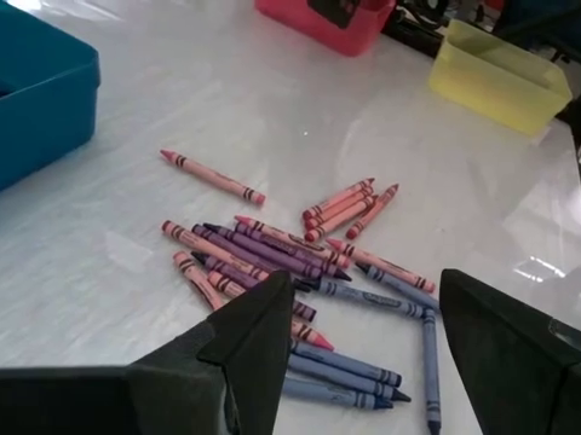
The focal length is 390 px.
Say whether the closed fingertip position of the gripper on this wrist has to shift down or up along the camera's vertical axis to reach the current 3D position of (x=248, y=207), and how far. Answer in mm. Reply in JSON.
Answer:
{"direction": "up", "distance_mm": 29}

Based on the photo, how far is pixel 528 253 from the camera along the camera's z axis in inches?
14.20

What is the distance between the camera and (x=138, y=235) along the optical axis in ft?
0.905

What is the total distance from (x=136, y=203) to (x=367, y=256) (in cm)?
17.5

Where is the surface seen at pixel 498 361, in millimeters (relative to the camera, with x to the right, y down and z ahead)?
(40, 28, 72)

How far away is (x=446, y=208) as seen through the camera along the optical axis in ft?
1.241

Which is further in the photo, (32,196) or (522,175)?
(522,175)

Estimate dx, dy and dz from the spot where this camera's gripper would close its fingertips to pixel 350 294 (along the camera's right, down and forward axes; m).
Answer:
(0.021, 0.034, 0.167)

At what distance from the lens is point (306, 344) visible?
23.6 cm

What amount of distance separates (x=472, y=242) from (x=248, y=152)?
0.224 m

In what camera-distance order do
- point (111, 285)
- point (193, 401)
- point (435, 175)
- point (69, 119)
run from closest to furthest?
1. point (193, 401)
2. point (111, 285)
3. point (69, 119)
4. point (435, 175)

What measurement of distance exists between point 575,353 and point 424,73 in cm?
62.4

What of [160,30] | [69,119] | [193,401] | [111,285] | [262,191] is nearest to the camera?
[193,401]

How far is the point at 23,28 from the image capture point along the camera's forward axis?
30.7cm

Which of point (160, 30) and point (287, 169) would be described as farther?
point (160, 30)

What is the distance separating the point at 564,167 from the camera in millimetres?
501

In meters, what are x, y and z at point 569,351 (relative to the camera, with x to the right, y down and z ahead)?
(0.044, 0.021, 0.058)

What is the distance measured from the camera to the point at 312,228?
0.309 metres

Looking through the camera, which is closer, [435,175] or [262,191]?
[262,191]

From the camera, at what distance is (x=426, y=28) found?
2.198ft

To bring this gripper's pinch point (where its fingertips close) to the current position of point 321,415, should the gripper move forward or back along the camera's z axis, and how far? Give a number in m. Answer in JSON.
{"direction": "forward", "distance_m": 0.113}

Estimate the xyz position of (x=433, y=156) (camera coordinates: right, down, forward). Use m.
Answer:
(0.165, -0.070, 0.438)

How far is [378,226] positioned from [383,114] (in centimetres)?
19.9

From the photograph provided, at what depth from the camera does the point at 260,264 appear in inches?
10.80

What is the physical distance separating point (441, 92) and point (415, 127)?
0.118 meters

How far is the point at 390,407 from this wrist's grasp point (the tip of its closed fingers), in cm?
15.5

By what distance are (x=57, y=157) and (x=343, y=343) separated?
0.242 meters
